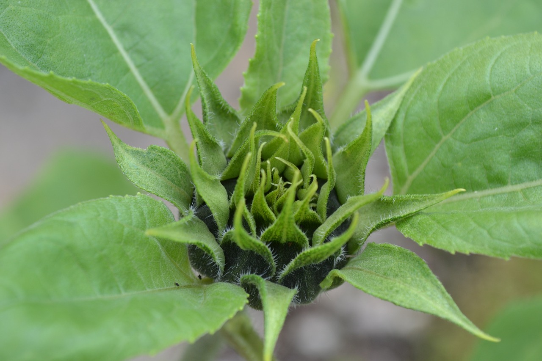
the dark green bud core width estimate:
1.6 inches
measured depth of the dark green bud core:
8.4 inches
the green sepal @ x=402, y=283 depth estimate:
8.0 inches
